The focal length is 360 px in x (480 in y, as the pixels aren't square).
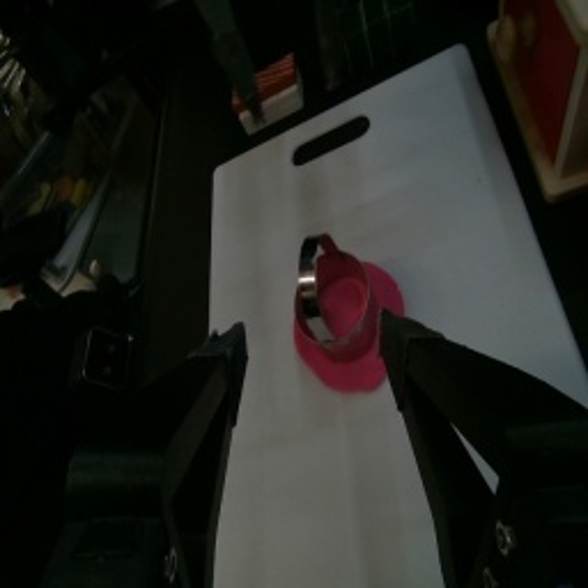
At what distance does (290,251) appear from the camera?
0.34 metres

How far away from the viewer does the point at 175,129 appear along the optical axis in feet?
1.63

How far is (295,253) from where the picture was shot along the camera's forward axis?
0.34 metres

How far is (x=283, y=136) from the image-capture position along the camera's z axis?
39.7 centimetres

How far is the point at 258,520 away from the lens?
0.27 m

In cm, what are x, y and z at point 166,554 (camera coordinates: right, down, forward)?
(-2.5, 3.9, 7.0)

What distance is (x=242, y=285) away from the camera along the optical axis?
0.35 m

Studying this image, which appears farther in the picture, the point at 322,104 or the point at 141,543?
the point at 322,104

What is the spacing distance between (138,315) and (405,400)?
1.155 feet

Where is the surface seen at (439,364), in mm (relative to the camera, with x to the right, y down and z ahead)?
(40, 14, 98)

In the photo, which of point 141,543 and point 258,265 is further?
point 258,265

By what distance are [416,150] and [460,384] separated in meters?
0.27

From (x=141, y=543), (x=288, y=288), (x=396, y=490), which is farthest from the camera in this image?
(x=288, y=288)

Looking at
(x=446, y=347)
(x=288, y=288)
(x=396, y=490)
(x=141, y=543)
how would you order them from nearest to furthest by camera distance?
(x=141, y=543)
(x=446, y=347)
(x=396, y=490)
(x=288, y=288)

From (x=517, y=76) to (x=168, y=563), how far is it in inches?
13.13

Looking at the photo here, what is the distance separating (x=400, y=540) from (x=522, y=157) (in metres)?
0.23

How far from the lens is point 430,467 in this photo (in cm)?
10.8

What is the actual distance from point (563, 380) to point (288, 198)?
0.25 m

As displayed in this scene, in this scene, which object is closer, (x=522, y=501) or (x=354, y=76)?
(x=522, y=501)

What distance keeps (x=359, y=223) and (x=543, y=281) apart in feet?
0.46

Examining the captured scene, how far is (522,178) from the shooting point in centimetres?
27.1

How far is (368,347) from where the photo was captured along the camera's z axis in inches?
10.68

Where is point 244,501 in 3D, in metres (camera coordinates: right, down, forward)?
(-0.038, 0.122, 0.280)
